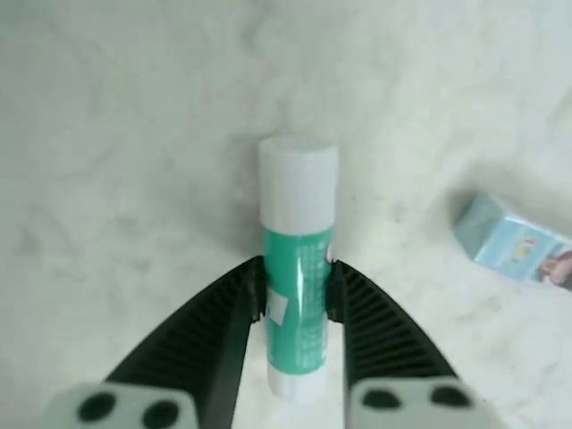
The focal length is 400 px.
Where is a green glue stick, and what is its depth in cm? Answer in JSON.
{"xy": [298, 165], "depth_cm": 10.8}
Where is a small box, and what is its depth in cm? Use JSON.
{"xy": [511, 245], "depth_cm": 12.9}
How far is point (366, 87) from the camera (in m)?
0.121
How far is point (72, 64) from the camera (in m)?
0.115
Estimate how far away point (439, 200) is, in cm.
13.6
